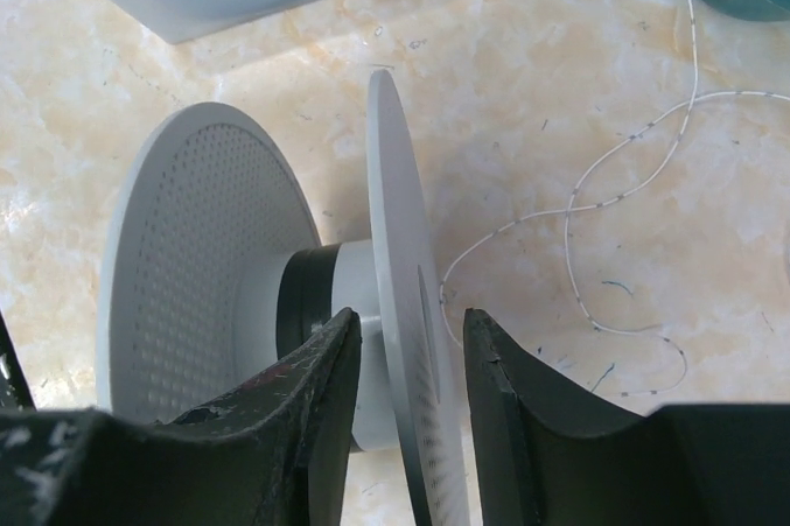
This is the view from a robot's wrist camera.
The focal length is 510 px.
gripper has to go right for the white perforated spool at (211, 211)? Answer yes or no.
No.
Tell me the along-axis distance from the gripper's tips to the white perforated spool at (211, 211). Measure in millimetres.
33 mm.
